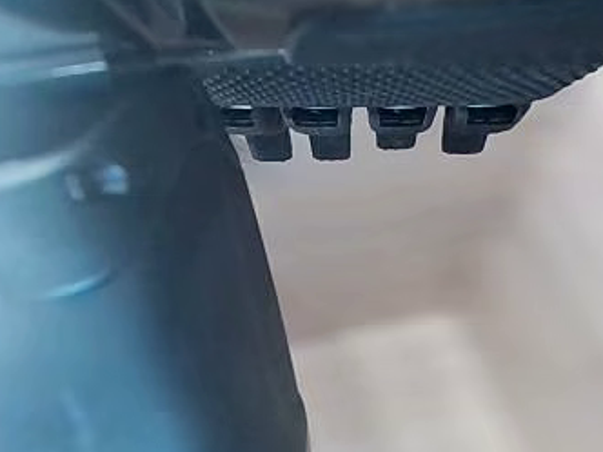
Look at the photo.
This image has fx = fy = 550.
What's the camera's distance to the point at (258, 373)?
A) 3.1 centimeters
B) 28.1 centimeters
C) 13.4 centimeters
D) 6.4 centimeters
D
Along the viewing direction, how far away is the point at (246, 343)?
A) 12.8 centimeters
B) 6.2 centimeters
B
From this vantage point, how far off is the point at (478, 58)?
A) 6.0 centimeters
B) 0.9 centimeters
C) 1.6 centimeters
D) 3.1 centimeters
A
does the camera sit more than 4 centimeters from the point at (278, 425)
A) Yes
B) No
A
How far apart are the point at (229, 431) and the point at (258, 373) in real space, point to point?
0.7 centimeters
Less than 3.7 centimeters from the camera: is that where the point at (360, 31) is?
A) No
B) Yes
A
